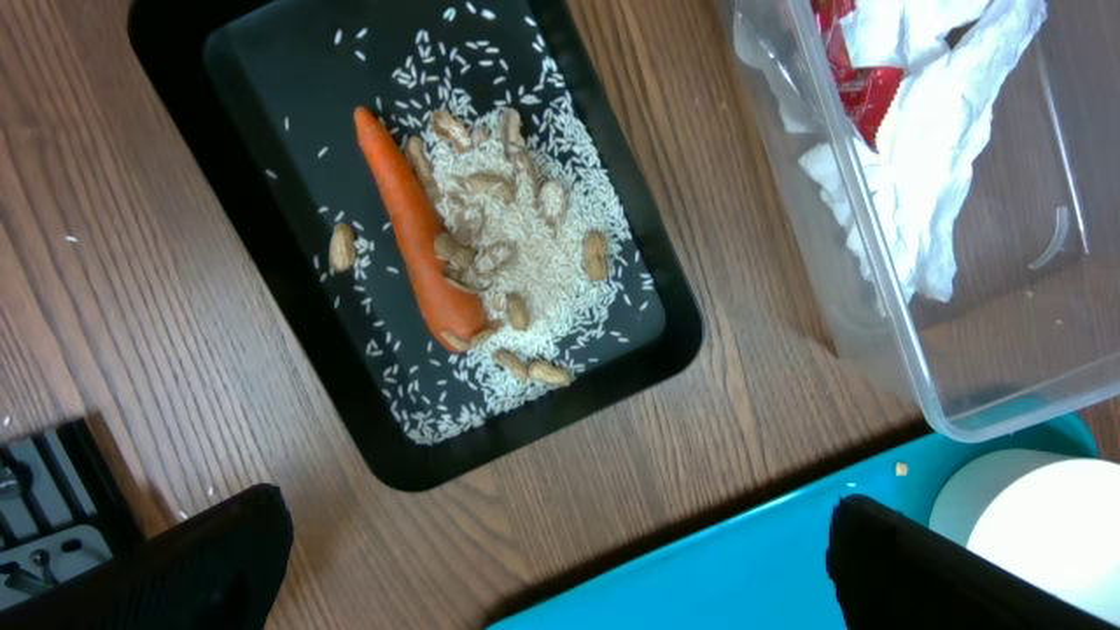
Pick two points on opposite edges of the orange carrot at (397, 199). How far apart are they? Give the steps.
Actual size: about 13.3 cm
Opposite edges: (355, 115), (468, 340)
Apparent size = sqrt((468 - 355)^2 + (340 - 115)^2) = 252 px
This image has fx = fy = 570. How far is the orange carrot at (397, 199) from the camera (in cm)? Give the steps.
Depth = focal length * actual size / apparent size = 570 * 13.3 / 252 = 30.1 cm
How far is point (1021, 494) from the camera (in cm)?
30.3
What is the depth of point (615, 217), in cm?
31.4
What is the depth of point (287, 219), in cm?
31.0
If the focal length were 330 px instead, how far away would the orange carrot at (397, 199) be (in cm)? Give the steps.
Depth = focal length * actual size / apparent size = 330 * 13.3 / 252 = 17.4 cm
